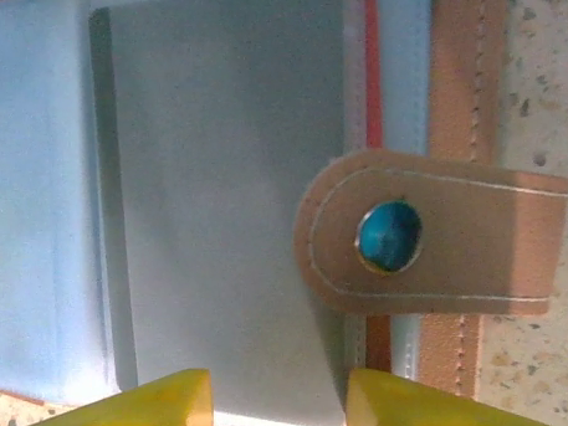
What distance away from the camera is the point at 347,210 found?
62 mm

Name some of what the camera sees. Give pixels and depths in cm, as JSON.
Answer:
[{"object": "whitish-grey credit card", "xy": [228, 196], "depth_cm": 9.8}]

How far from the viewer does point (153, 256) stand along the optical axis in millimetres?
106

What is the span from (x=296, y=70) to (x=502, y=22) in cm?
3.7

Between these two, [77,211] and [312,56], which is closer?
[312,56]

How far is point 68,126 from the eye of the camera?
0.362 ft

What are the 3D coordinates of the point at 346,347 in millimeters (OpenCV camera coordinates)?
(12, 26, 95)

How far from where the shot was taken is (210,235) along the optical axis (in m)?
0.100

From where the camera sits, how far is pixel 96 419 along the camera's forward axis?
70 millimetres

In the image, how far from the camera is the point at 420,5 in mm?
87

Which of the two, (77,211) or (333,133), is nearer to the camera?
(333,133)

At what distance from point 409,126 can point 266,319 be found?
0.047 m

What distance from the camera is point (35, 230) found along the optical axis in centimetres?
11.6

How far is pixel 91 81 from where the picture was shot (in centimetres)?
10.9

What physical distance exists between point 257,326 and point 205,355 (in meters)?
0.015

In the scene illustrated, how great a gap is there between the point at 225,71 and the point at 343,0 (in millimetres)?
26

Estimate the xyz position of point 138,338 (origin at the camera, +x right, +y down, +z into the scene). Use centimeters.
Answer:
(-3.3, 2.9, 11.1)
